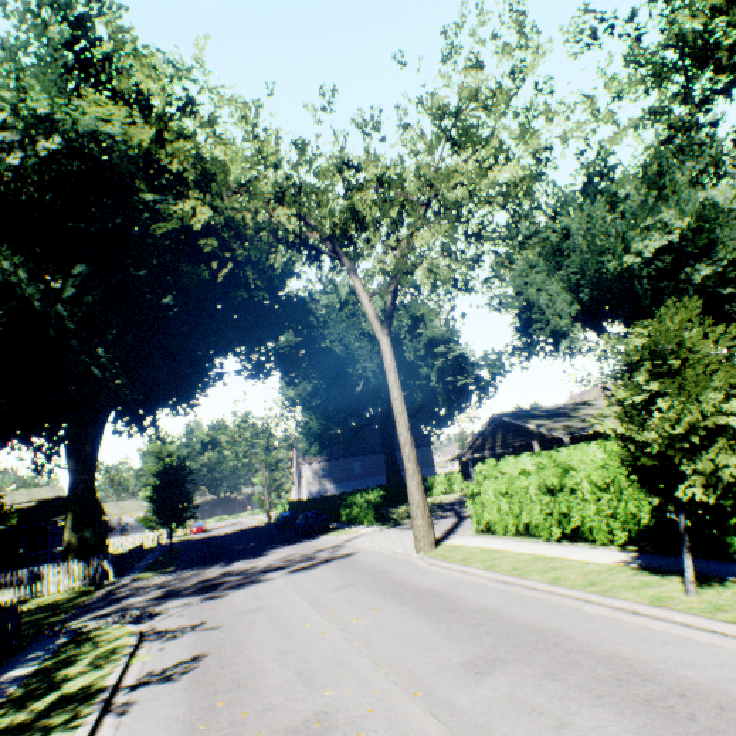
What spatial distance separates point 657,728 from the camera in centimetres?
469

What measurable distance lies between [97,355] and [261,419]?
45.1 m

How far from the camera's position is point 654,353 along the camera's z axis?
8.05 m

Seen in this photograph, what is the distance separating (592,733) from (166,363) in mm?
26233

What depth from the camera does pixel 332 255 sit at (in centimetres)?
2230

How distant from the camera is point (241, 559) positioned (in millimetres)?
25758

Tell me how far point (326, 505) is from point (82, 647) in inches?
1246

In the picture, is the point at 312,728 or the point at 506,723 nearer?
the point at 506,723

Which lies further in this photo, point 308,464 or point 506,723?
point 308,464

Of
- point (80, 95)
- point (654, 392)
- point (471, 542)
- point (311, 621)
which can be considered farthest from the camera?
point (80, 95)

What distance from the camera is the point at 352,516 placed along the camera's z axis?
34929mm

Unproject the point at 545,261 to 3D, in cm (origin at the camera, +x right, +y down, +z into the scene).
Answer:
(1431, -854, 3639)

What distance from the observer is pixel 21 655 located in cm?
1239

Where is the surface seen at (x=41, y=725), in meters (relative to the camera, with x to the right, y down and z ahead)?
(-5.34, 5.86, 7.48)

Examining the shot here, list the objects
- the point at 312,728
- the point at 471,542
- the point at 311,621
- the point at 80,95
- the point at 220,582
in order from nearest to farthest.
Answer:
1. the point at 312,728
2. the point at 311,621
3. the point at 471,542
4. the point at 220,582
5. the point at 80,95

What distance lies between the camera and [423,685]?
661 cm

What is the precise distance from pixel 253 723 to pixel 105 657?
6542 mm

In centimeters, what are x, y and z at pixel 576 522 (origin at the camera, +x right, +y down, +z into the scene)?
(642, 477, 1381)

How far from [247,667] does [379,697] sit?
3.43 m

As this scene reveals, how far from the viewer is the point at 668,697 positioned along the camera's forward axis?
521cm

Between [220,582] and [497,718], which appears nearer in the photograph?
[497,718]

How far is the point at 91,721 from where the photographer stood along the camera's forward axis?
7.29m

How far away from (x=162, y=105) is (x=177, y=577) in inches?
833
